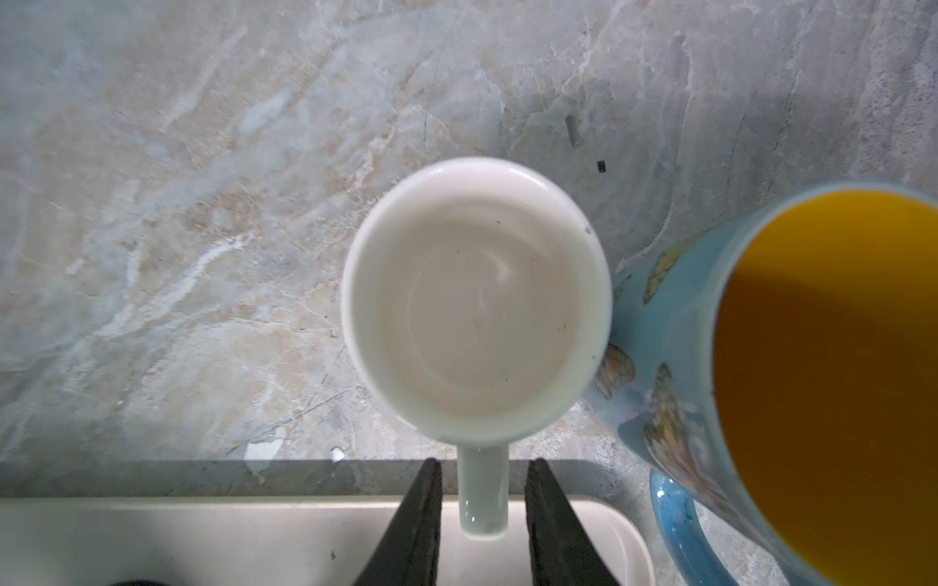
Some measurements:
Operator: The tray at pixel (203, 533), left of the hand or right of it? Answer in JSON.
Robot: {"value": "left"}
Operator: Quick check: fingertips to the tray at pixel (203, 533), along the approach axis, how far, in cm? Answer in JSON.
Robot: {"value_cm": 3.5}
